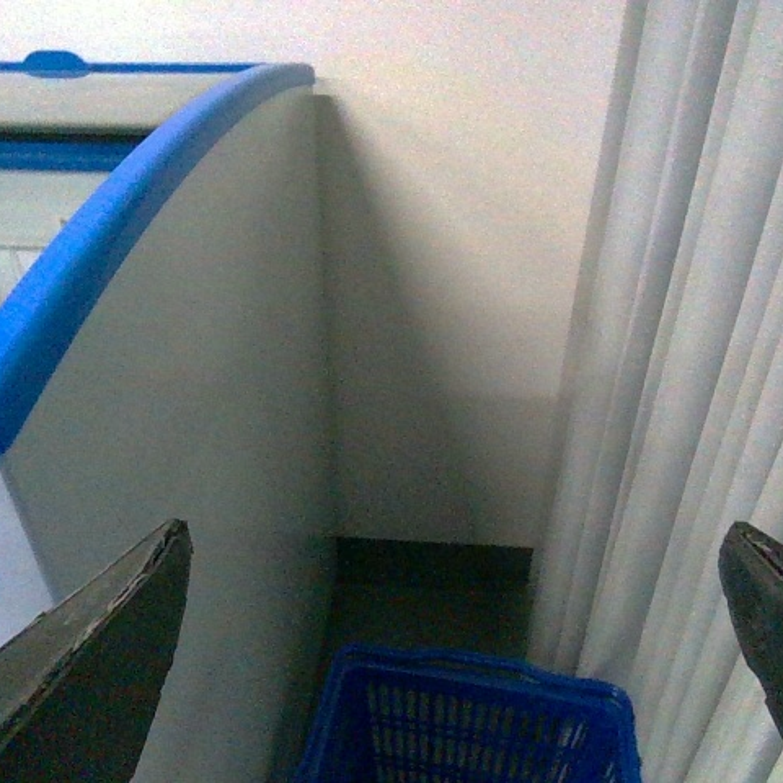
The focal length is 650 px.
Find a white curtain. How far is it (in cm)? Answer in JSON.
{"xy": [756, 327], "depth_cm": 40.8}
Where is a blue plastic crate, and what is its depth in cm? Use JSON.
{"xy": [462, 718], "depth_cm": 69.0}
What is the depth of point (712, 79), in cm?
44.1
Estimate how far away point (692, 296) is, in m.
0.47
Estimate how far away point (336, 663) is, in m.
0.67
